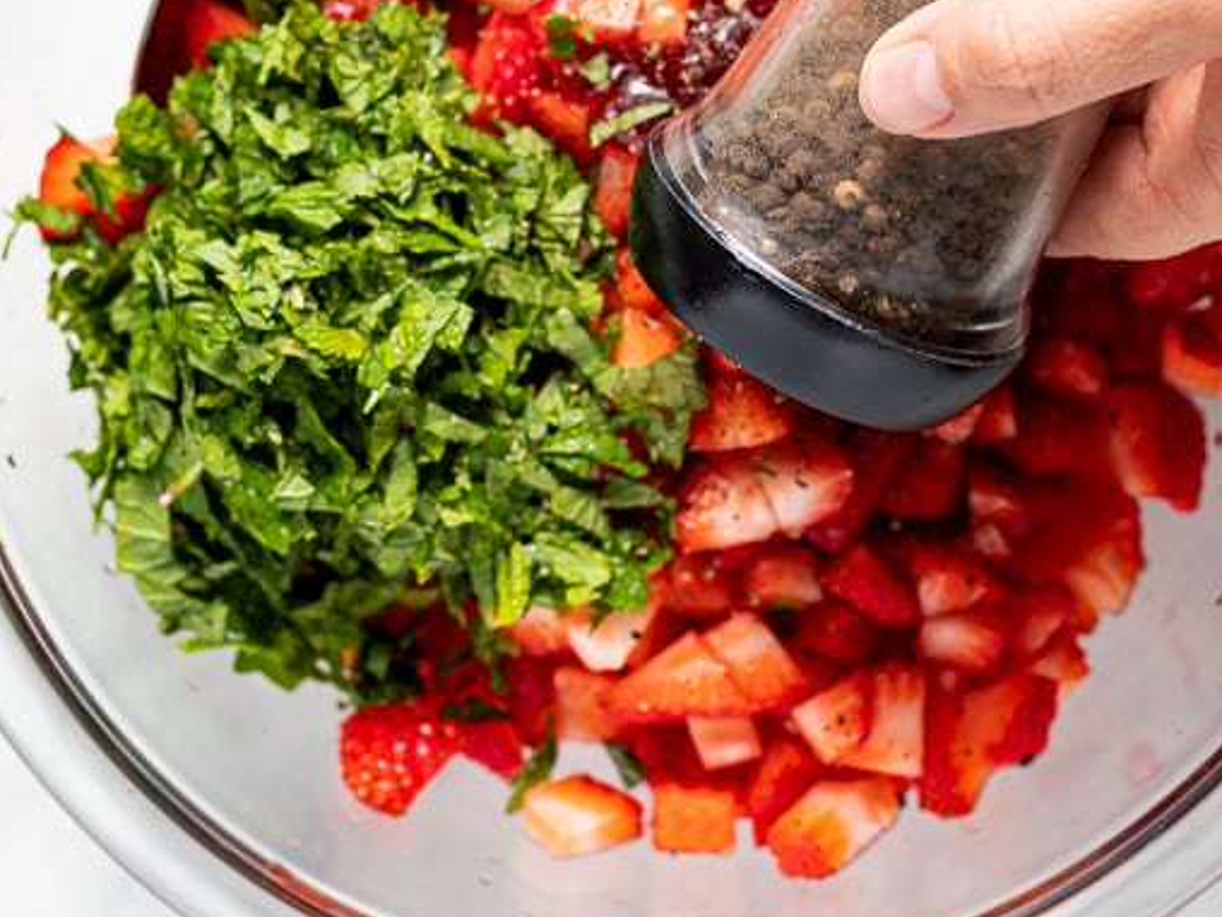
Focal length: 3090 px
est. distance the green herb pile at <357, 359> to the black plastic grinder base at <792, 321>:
7cm.
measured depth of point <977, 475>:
53cm.
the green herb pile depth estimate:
48cm.
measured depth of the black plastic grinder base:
45cm.
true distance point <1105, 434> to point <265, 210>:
15cm.
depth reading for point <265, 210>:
49cm.
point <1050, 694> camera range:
54cm.
